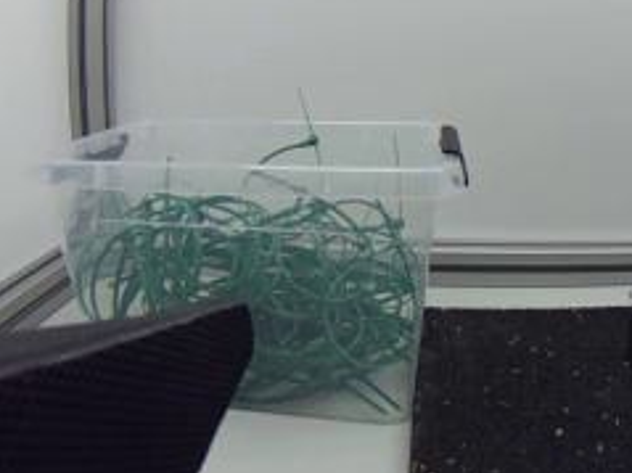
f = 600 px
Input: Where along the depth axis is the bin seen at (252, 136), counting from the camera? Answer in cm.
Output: 49.7cm.
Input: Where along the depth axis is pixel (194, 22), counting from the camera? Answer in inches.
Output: 24.1in.
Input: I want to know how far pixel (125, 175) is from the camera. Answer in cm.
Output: 35.0cm.
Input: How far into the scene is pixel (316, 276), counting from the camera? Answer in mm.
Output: 348mm.
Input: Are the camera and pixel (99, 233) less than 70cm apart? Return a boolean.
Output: True
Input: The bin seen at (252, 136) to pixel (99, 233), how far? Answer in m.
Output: 0.171m.
